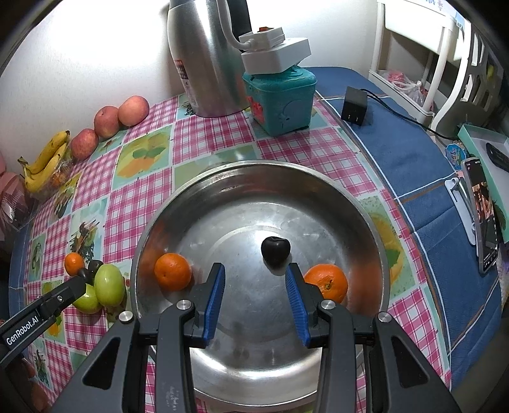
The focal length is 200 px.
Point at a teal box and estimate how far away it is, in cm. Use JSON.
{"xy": [280, 99], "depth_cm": 19.5}
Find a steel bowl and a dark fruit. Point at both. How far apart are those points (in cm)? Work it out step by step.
Steel bowl: at (257, 364), depth ≈ 13.6 cm
Dark fruit: at (274, 247), depth ≈ 16.2 cm
Offset across the image ≈ 10.6 cm
Depth offset = 16.2 − 13.6 = 2.6 cm
Straight-line distance = √(offset across the image² + depth offset²) = √(10.6² + 2.6²) = 10.9 cm
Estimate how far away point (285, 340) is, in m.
0.145
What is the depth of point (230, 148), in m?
0.249
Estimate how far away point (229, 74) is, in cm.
23.2
